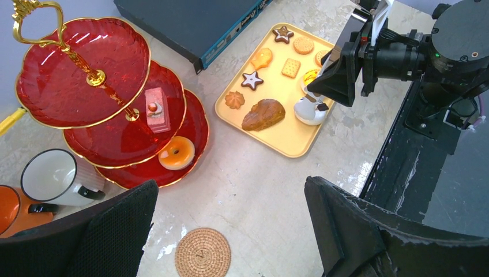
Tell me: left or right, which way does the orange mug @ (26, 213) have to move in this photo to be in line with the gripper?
right

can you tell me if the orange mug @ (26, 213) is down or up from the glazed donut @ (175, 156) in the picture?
down

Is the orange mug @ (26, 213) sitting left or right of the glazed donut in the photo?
left

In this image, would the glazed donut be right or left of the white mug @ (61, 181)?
right

